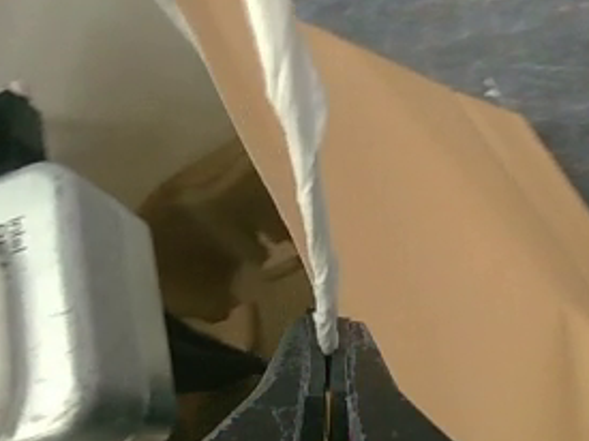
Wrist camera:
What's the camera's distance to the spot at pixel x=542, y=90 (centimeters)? ~42.2 cm
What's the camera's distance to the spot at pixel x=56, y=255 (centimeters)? ~11.7 cm
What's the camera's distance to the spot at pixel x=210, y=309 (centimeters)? ~33.0 cm
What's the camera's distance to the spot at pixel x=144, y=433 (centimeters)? ~12.3 cm
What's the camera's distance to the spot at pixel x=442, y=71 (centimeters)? ~45.9 cm
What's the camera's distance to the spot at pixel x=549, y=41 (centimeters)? ~42.7 cm
